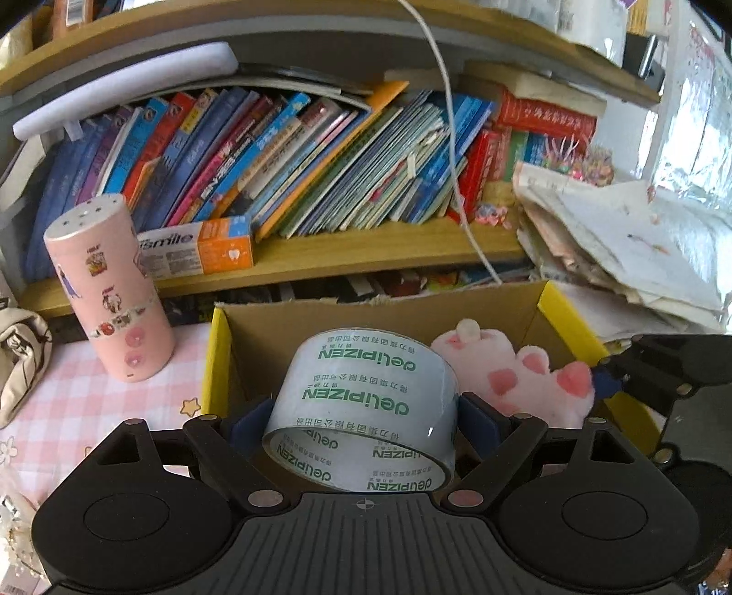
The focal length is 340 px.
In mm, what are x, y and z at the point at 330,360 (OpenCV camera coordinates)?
(-13, 16, 121)

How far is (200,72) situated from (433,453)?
12.14 inches

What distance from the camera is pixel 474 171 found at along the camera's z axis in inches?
16.01

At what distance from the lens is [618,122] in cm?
38.0

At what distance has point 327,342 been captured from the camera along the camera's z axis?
5.05 inches

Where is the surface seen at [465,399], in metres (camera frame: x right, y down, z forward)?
(0.038, 0.032, 0.127)

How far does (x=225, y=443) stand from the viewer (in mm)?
79

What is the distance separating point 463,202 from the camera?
0.438m

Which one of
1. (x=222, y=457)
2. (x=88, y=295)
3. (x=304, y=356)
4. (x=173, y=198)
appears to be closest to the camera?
(x=222, y=457)

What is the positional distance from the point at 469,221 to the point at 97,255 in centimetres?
45.1

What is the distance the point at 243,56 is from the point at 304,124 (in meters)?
0.135

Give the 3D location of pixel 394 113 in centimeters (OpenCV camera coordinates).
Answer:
(3.0, -22.9, 33.6)

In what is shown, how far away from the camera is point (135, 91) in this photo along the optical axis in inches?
7.62

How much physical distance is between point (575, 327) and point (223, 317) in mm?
230

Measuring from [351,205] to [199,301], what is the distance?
213 mm

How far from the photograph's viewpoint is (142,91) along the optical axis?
0.212 metres

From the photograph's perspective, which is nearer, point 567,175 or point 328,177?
point 328,177

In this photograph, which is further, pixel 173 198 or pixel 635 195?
pixel 635 195

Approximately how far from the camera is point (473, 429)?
0.385 ft

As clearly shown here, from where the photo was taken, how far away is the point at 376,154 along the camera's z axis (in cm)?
36.4

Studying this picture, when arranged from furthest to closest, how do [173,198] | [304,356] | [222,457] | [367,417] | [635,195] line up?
[635,195]
[173,198]
[304,356]
[367,417]
[222,457]

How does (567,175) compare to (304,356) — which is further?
(567,175)

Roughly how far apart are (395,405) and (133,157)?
1.230ft
